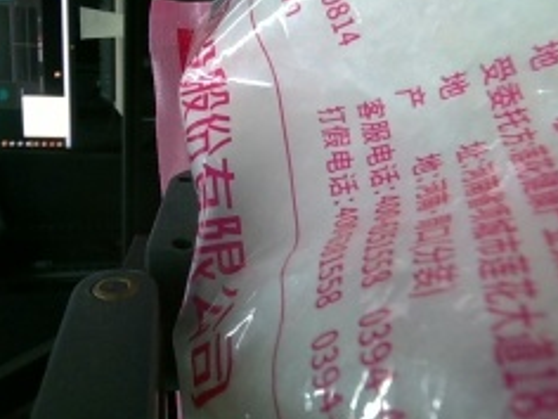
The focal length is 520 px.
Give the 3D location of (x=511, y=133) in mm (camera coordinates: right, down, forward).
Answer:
(36, -12, 82)

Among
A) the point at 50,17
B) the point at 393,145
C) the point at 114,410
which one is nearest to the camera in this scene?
the point at 114,410

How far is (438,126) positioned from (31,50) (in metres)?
1.814

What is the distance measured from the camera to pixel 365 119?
0.297 feet

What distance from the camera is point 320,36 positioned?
91 millimetres

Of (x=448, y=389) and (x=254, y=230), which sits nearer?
(x=448, y=389)

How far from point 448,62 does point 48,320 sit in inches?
66.29

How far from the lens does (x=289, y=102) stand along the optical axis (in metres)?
0.094

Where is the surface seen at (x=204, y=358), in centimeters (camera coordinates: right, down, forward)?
(-1.2, 2.4, 8.1)

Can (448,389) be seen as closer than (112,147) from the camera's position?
Yes

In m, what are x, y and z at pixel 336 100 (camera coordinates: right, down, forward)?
(0.010, -0.019, 0.092)

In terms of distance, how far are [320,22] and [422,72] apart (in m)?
0.020

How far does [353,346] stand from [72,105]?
5.861 feet

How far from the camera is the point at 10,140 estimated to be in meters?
1.668

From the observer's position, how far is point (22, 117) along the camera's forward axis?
165.8 centimetres

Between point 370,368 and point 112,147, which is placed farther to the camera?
point 112,147

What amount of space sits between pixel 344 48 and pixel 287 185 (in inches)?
1.02

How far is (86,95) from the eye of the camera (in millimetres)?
1683

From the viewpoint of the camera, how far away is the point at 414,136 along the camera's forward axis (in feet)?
0.288

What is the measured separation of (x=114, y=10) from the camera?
1271mm

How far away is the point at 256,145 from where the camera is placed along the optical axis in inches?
3.72

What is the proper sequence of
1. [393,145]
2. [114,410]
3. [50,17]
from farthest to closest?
[50,17]
[393,145]
[114,410]

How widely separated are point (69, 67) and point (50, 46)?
0.090m
